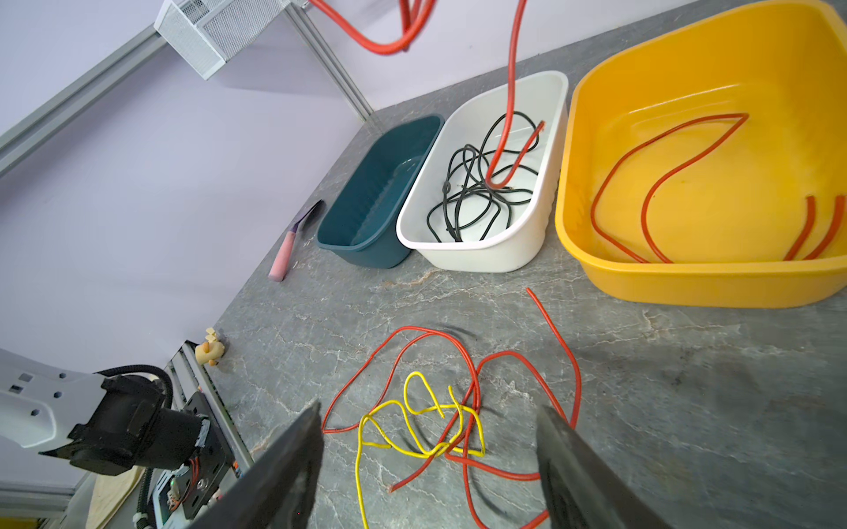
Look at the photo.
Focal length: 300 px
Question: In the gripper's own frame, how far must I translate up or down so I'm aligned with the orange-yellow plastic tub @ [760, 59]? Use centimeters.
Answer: up 11.3 centimeters

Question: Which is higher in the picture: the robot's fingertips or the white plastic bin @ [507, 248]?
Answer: the white plastic bin @ [507, 248]

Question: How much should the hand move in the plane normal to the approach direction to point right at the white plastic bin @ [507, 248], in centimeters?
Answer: right 7.3 centimeters; down 2.7 centimeters

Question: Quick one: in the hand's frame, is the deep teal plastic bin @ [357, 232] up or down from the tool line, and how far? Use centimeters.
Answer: down 10.6 centimeters

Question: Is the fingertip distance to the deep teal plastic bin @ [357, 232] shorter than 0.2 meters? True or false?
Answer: false

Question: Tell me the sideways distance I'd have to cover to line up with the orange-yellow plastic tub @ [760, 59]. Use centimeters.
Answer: right 28.7 centimeters

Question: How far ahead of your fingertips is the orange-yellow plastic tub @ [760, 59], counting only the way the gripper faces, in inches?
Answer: 9.1 inches

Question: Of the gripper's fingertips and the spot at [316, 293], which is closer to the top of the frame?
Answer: the spot at [316, 293]

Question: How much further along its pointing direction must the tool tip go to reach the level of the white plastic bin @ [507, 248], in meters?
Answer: 0.174 meters

